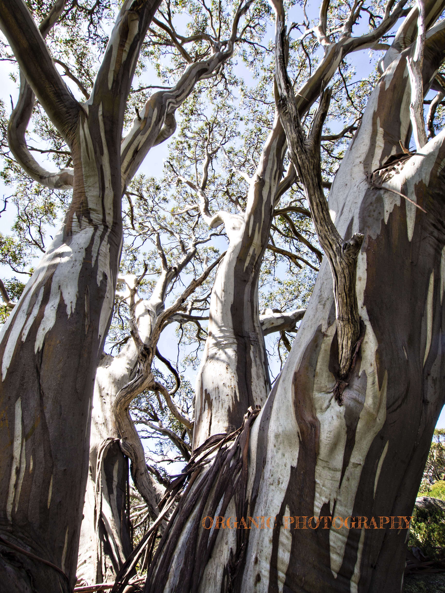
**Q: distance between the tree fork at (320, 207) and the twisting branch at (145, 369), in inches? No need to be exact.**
91 inches.

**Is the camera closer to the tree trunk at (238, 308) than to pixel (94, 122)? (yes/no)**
No.

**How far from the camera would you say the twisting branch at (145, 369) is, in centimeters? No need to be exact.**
342 centimeters.

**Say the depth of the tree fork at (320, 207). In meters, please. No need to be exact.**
1.48 meters.

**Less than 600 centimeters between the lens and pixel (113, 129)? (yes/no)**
Yes.

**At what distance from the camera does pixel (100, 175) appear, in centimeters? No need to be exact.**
254 centimeters.

